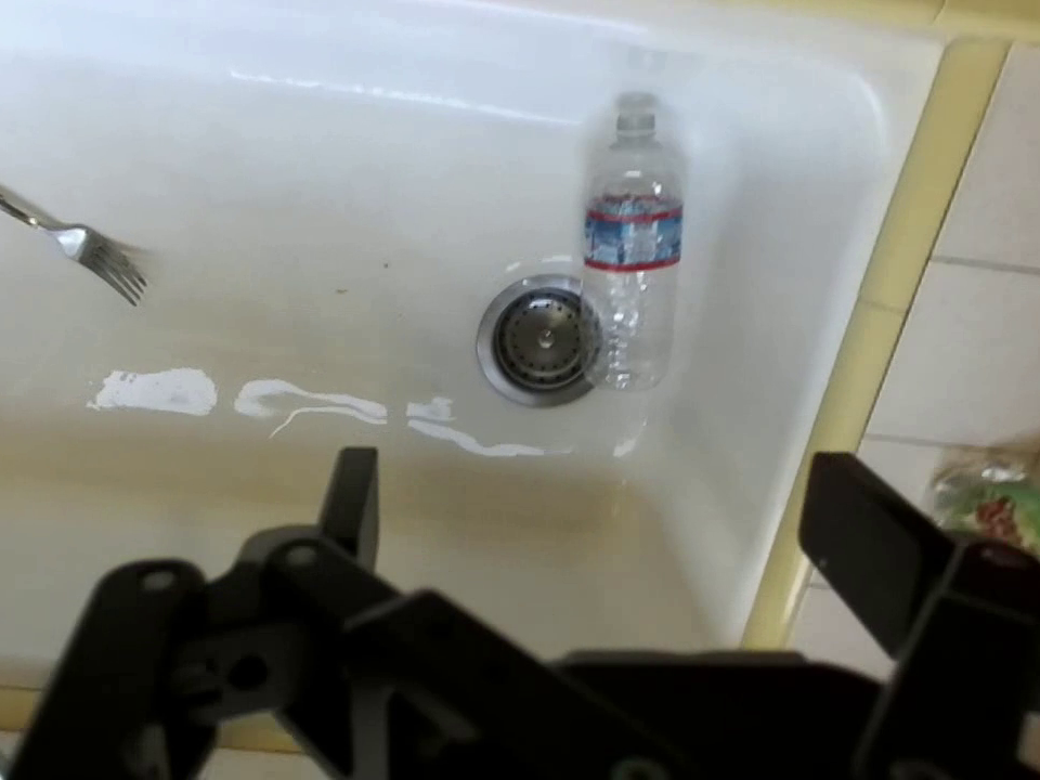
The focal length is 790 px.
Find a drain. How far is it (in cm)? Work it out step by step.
Position in the image: (530, 345)
Opposite edges: (524, 279), (538, 406)
Apparent span = sqrt((538 - 524)^2 + (406 - 279)^2) = 128 px
True span: about 10.7 cm
Distance = focal length * true span / apparent span = 790 * 10.7 / 128 = 66.0 cm
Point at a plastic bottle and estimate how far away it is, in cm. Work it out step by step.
Position in the image: (635, 185)
Opposite edges: (623, 389), (642, 93)
Apparent span = sqrt((642 - 623)^2 + (389 - 93)^2) = 297 px
True span: about 21.3 cm
Distance = focal length * true span / apparent span = 790 * 21.3 / 297 = 56.7 cm
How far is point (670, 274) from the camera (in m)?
0.56
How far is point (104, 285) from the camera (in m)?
0.60
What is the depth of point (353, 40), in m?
0.52
